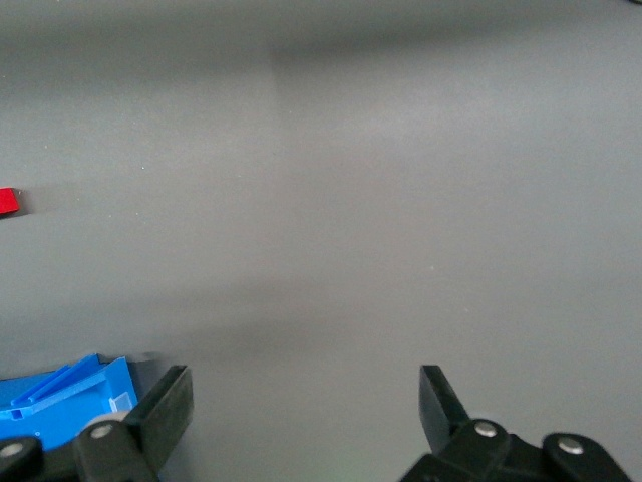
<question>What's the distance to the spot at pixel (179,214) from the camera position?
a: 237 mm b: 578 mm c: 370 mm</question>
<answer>b</answer>
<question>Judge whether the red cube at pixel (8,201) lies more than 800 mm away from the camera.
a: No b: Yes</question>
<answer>a</answer>
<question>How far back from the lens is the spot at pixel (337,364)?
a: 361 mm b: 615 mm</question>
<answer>b</answer>
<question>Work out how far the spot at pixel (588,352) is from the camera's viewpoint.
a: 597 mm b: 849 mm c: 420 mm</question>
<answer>a</answer>
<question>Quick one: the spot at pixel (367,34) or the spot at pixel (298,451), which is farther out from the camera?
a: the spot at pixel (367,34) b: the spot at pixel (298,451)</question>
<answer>b</answer>
